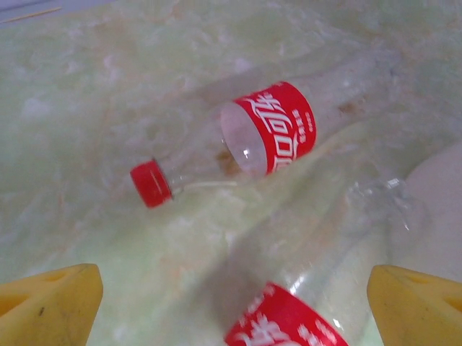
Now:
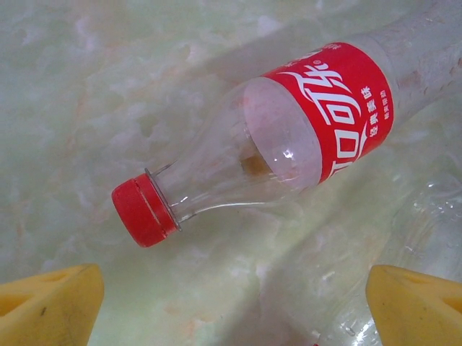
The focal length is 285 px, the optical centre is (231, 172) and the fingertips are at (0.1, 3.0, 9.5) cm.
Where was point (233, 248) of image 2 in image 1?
[209, 220]
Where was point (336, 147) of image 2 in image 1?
[276, 147]
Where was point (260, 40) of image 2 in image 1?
[236, 75]
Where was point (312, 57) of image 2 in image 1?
[264, 90]
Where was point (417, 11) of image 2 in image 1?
[344, 61]
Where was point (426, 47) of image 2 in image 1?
[341, 87]
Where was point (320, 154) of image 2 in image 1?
[265, 152]
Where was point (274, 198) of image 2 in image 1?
[238, 182]
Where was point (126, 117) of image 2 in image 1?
[137, 125]
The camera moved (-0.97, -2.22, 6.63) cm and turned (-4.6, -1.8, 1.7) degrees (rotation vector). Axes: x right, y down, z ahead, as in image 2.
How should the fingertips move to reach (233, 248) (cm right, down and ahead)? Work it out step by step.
Same point in image 1: (209, 220)
Lens distortion: small
With the camera's turn undone = (209, 220) rotated by (4.6, 1.8, -1.7) degrees = (219, 197)
Disparity in y = 197 - 248 = -51 px
Pixels from centre = 197 - 172 = 25 px
Depth = (focal length * move down - pixels from centre * move ahead) / disparity = (285 * (-2.22) - 25 * 6.63) / (-51) = (-632.7 - 165.75) / (-51) = -798.45 / (-51) = 15.7 cm
Right of the camera = (x - centre x) * depth / focal length = (233 - 231) * 15.7 / 285 = 0.1 cm
Down from the camera = (y - centre y) * depth / focal length = (248 - 172) * 15.7 / 285 = 4.2 cm
From the fingertips = (right, down, depth) - fingertips = (0.1, 4.2, 15.7) - (0.1, 3.0, 9.5) = (0.0, 1.2, 6.2) cm
If I closed now, would that point be between the fingertips? no
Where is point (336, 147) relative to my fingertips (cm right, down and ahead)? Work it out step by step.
Same point in image 1: (276, 147)
Lens distortion: small
With the camera's turn undone = (276, 147) rotated by (4.6, 1.8, -1.7) degrees = (285, 122)
Disparity in x = 285 - 336 = -51 px
Pixels from centre = 285 - 231 = 54 px
Depth = (focal length * move right - pixels from centre * move ahead) / disparity = (285 * (-0.97) - 54 * 6.63) / (-51) = (-276.45 - 358.02) / (-51) = -634.47 / (-51) = 12.4 cm
Right of the camera = (x - centre x) * depth / focal length = (336 - 231) * 12.4 / 285 = 4.6 cm
Down from the camera = (y - centre y) * depth / focal length = (147 - 172) * 12.4 / 285 = -1.1 cm
From the fingertips = (right, down, depth) - fingertips = (4.6, -1.1, 12.4) - (0.1, 3.0, 9.5) = (4.5, -4.1, 2.9) cm
If I closed now, would that point be between the fingertips? no
